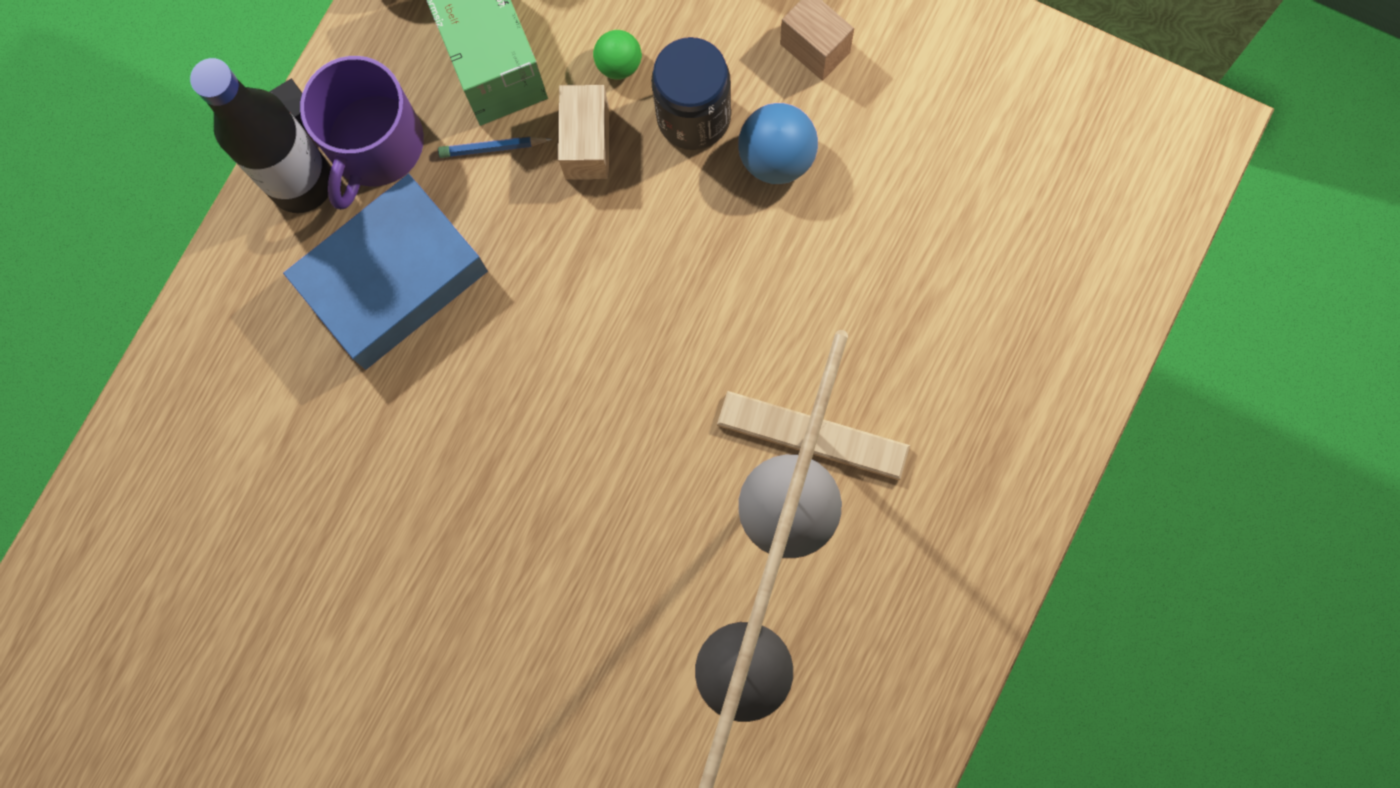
(1) between the ball @ (761, 676) and pixel (694, 48) which is further from camera
Solution: pixel (694, 48)
(2) Tell me if pixel (65, 700) is farther away than pixel (285, 63). Answer yes or no.
Solution: No.
(3) I want to know how far the pencil @ (490, 146) is from the bottle @ (263, 139). [meters] Roughly is fine. Number only.
Solution: 0.2
(4) depth from camera for the bottle @ (263, 139)
[meters] Roughly is fine. Number only.
Solution: 1.2
(5) Which is the far one, pixel (1340, 255) or pixel (456, 51)?
Solution: pixel (1340, 255)
(6) From where the camera is, is the pencil @ (490, 146) the more distant one compared to pixel (774, 506)? Answer yes or no.
Solution: Yes.
(7) If I'm looking through this camera, how far away is pixel (439, 303)? [meters] Roughly is fine. Number only.
Solution: 1.3
